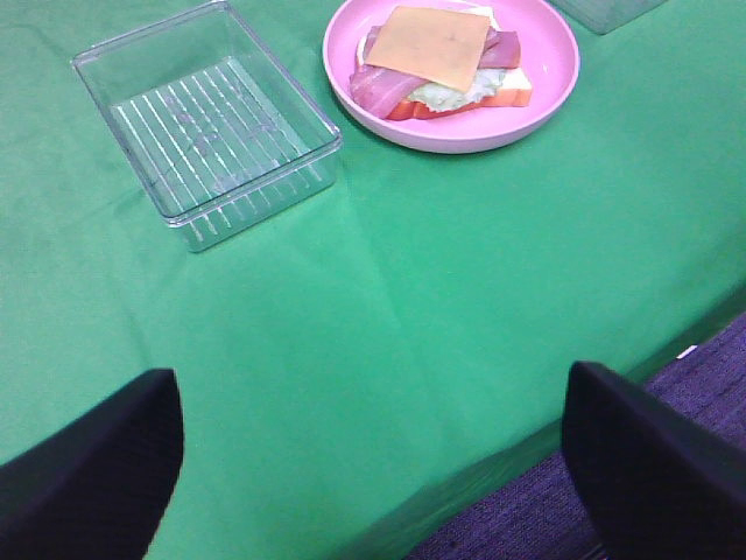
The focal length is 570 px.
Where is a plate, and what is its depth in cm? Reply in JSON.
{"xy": [550, 57], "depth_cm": 49.5}
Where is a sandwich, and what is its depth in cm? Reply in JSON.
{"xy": [434, 63], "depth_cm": 46.1}
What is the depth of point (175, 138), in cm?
46.6
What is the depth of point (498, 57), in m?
0.469
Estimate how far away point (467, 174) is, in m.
0.447
